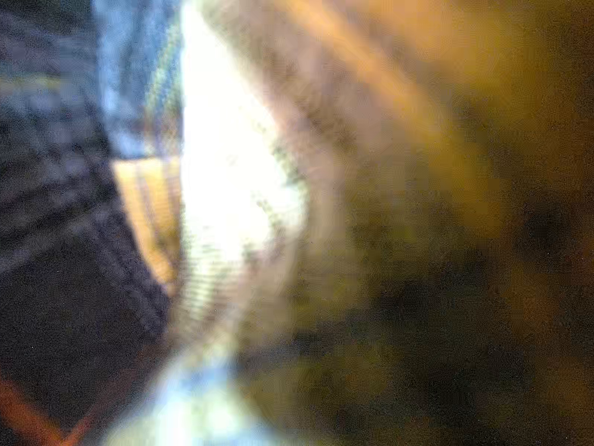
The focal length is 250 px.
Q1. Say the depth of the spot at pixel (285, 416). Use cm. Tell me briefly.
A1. Looks like 3.7 centimeters.

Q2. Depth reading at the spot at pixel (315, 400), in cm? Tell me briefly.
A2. It's about 3.6 centimeters away.

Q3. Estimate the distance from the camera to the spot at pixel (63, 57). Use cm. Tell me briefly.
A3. Around 5.0 centimeters.

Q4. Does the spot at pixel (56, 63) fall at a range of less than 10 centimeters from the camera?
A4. Yes

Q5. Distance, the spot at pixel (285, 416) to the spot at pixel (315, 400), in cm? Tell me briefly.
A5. Roughly 0.5 centimeters.

